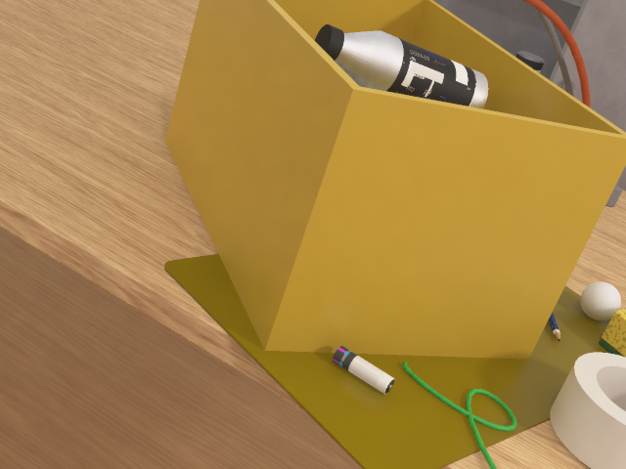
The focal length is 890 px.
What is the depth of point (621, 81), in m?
2.060
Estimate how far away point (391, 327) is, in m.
0.727
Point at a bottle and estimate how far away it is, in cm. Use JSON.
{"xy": [402, 67], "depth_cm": 78.2}
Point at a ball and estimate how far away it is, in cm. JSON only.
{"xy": [601, 301], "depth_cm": 89.8}
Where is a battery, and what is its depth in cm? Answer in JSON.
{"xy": [363, 369], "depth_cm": 69.0}
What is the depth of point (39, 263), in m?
2.043
